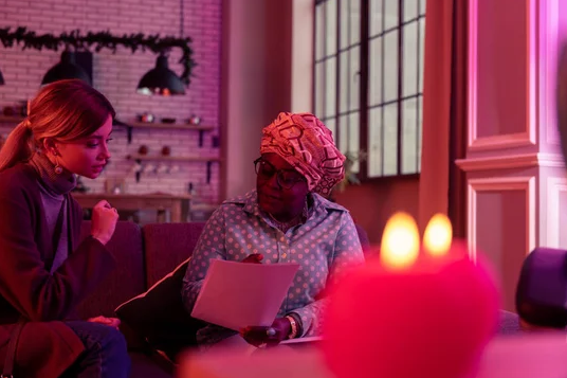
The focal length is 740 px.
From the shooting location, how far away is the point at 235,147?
8260mm

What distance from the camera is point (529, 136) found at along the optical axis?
3586 millimetres

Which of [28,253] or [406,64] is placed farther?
[406,64]

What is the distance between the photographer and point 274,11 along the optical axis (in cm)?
821

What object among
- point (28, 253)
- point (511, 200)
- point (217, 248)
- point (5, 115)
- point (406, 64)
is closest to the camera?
point (28, 253)

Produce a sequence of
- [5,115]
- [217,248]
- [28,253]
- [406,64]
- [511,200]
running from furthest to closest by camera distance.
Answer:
[5,115], [406,64], [511,200], [217,248], [28,253]

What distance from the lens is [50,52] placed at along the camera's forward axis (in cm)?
825

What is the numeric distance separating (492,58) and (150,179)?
5.30 meters

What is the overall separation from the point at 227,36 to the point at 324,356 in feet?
26.9

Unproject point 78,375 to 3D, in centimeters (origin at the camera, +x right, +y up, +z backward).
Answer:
(-45, -40, -161)

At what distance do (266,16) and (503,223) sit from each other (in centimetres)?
518

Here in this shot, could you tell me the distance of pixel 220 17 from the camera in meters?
8.92

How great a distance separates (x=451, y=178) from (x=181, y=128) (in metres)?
4.75

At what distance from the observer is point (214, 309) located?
1730mm

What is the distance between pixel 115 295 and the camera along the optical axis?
2.19 metres

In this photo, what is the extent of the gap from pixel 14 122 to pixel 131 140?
1283 mm

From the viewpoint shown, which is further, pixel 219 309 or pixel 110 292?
pixel 110 292

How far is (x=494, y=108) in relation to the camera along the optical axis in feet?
13.0

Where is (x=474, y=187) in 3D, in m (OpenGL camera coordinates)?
(1.04, 0.01, -4.04)

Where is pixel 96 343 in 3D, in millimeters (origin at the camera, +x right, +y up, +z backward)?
(-409, -338, -1619)

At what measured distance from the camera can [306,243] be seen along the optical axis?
2.05 meters

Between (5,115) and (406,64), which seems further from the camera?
(5,115)

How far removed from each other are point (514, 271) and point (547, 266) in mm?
2754
